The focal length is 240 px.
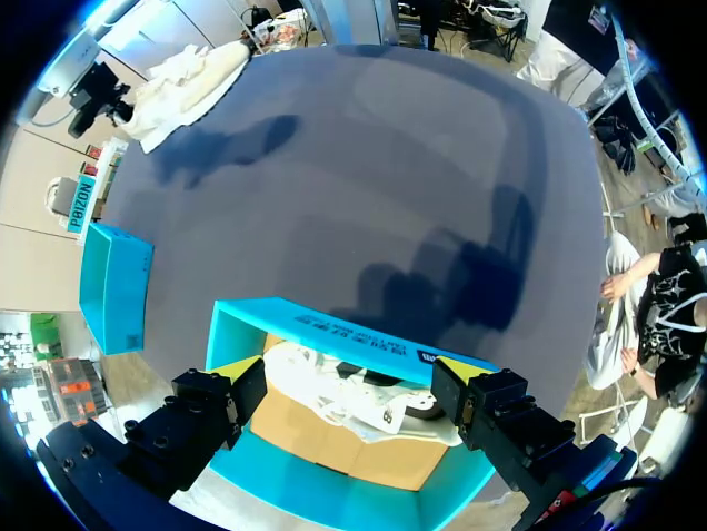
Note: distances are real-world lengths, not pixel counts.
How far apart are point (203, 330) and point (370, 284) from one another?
13.63 inches

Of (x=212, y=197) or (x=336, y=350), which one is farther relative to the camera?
(x=212, y=197)

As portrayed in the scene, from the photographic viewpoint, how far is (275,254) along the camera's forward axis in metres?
0.377

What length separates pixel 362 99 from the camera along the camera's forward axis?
0.381 meters

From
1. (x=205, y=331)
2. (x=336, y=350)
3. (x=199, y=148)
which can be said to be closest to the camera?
(x=336, y=350)

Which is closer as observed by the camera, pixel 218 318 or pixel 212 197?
pixel 218 318

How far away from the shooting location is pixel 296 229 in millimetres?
374

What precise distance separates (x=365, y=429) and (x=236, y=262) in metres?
0.343

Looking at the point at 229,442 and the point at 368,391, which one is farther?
the point at 368,391

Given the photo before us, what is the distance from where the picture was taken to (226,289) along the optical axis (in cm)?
39.0

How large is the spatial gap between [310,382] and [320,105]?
0.490 m

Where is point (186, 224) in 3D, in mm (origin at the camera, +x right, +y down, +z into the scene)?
(-377, -96, 429)

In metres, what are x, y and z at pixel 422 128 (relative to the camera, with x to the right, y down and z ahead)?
(0.124, -0.243, 0.354)

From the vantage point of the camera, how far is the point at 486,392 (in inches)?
2.42

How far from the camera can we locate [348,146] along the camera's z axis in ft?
1.228

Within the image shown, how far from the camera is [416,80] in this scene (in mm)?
367

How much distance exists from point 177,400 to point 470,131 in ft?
1.605

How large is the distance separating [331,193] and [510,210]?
0.980 feet

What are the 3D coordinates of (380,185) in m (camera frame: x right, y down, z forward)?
(0.043, -0.127, 0.357)

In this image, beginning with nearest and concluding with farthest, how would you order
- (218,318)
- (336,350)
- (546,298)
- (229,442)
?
(229,442)
(336,350)
(218,318)
(546,298)

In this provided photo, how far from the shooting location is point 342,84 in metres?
0.394

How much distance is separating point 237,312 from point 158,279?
1.362 feet

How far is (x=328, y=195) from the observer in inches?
14.59
